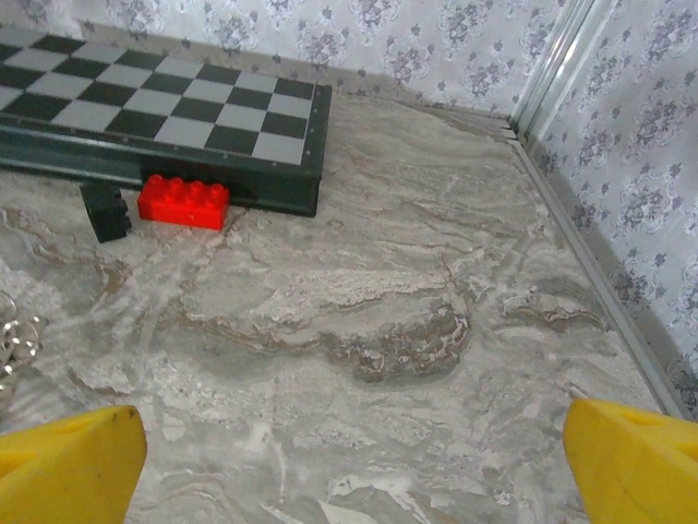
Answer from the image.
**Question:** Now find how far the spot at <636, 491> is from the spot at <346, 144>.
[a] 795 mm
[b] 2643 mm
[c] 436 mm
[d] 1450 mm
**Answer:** [c] 436 mm

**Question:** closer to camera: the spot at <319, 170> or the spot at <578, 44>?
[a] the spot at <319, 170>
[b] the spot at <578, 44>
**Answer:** [a] the spot at <319, 170>

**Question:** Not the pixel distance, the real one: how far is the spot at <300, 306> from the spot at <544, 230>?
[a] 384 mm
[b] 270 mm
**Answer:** [b] 270 mm

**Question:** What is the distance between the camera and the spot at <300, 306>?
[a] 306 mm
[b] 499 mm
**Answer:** [a] 306 mm

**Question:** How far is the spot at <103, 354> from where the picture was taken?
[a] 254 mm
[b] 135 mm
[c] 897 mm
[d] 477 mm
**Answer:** [a] 254 mm

